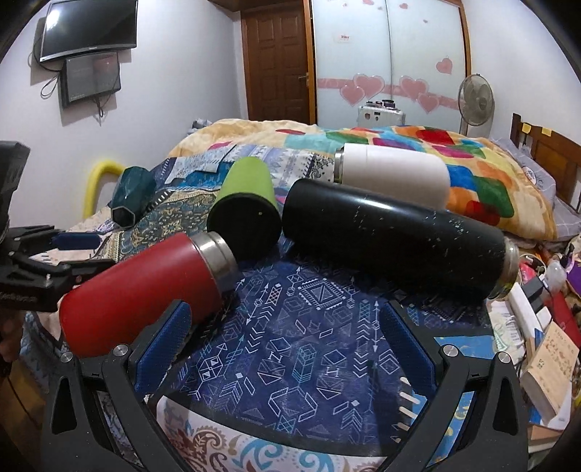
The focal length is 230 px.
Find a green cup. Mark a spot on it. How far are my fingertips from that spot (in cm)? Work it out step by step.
Where the fingertips would meet: at (286, 302), depth ≈ 12.9 cm
Green cup: at (245, 215), depth ≈ 18.1 cm
Ahead = object depth − fingertip depth = 18.1 − 12.9 = 5.2 cm
Right of the fingertips ≈ -3.3 cm
Down from the fingertips ≈ -5.7 cm
Total distance = √(ahead² + right² + down²) = √(5.2² + (-3.3)² + (-5.7)²) = 8.4 cm
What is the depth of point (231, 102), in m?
2.274
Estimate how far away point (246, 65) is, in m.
2.136
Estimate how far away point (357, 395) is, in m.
0.100
